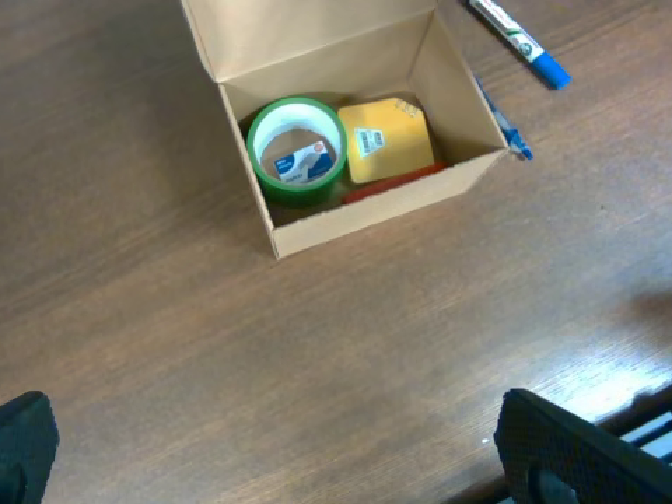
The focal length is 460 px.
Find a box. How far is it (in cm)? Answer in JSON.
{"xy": [339, 51], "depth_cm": 37.7}
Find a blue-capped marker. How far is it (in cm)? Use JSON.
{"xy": [541, 60], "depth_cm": 44.6}
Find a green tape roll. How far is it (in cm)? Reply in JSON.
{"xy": [289, 114], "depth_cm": 42.4}
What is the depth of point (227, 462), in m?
0.398
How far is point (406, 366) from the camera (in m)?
0.406
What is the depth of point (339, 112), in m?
0.443
